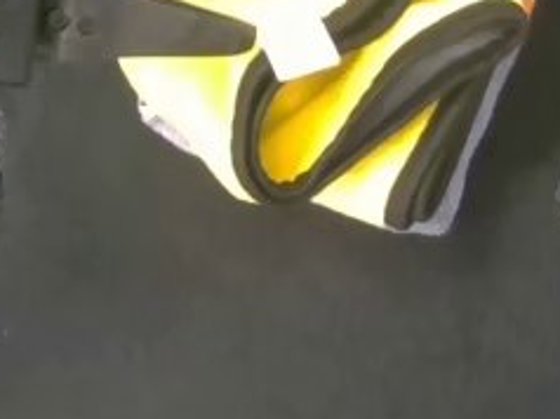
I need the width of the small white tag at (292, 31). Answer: ~1 inch
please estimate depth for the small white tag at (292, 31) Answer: ~11 inches
